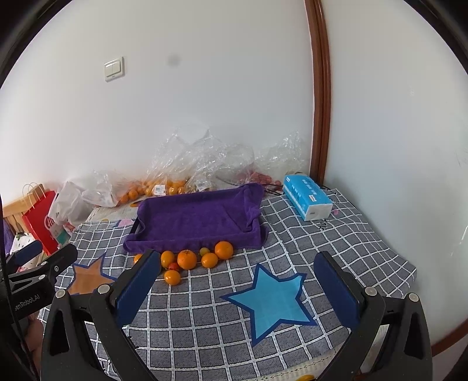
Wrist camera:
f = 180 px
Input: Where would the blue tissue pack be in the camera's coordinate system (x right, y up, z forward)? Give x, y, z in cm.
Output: (18.7, -0.5, 43.2)
